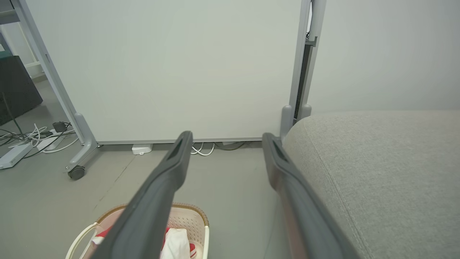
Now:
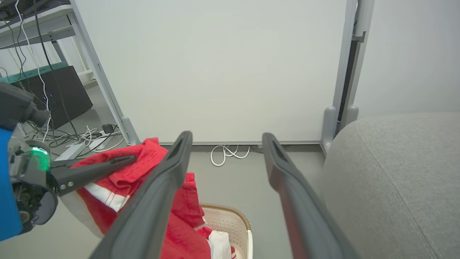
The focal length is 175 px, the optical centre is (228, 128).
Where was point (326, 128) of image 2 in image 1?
[284, 125]
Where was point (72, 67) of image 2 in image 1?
[17, 57]
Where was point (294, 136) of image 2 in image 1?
[256, 133]
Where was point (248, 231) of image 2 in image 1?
[206, 226]
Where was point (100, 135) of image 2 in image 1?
[51, 134]
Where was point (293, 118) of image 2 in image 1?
[254, 116]
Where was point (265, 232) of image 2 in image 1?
[226, 226]
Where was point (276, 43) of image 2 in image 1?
[237, 42]
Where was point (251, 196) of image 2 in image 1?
[213, 192]
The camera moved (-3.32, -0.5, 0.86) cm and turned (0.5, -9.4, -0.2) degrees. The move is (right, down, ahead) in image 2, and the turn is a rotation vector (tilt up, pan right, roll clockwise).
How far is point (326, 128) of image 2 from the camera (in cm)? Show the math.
Same point in image 1: (284, 125)
Lens distortion: small
With the camera's turn undone = (284, 125) rotated by (-0.5, 9.4, 0.2) degrees = (318, 127)
Disparity in x = 318 - 326 = -8 px, too small to triangulate
Depth ≈ 72.6 cm
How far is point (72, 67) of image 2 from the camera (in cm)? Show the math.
Same point in image 1: (17, 57)
Lens distortion: too large to triangulate
Depth ≈ 170.0 cm
